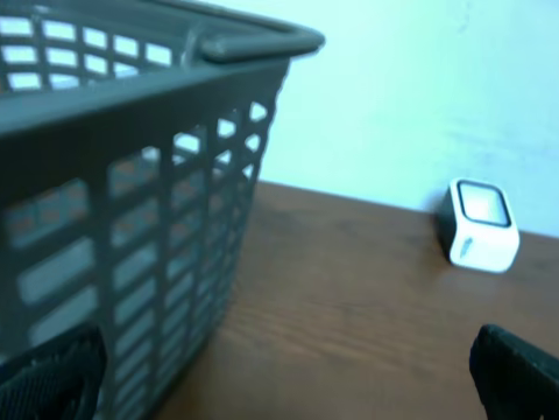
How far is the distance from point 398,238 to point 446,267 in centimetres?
7.8

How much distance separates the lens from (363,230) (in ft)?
1.852

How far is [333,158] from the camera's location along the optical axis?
0.638 metres

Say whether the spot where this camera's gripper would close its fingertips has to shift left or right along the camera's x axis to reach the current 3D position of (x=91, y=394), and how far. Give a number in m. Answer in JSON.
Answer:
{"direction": "left", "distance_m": 0.046}

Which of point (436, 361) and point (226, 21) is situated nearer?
point (226, 21)

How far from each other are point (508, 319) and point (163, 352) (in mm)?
408

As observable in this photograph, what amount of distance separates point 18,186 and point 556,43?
2.134ft

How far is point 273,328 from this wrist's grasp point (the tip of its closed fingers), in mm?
292

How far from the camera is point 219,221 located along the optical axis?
9.11 inches

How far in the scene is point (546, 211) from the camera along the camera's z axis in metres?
0.626

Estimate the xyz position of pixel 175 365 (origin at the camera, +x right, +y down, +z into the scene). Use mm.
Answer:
(-74, 111, 270)

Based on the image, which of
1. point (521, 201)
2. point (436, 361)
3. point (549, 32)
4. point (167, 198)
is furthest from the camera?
point (521, 201)

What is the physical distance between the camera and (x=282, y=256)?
0.478 meters

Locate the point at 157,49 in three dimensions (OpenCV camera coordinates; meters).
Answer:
(-0.108, -0.142, 0.335)

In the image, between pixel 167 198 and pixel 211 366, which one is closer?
pixel 167 198

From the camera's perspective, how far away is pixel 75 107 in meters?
0.092

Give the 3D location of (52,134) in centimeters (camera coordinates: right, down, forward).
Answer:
(-5.4, -1.8, 9.0)

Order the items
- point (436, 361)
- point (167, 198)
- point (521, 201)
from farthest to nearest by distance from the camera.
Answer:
point (521, 201) → point (436, 361) → point (167, 198)

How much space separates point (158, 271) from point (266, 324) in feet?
0.712

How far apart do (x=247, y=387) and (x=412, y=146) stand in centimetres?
45.4

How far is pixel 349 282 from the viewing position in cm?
45.5

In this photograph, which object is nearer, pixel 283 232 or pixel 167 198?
pixel 167 198

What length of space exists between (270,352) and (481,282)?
318 millimetres

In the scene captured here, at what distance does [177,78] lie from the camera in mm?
128

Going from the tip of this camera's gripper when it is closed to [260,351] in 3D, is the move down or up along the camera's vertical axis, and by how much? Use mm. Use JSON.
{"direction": "down", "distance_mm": 97}

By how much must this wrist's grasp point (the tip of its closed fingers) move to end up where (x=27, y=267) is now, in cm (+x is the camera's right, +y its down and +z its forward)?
(-7.4, -1.7, 1.6)

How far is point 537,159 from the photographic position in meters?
0.589
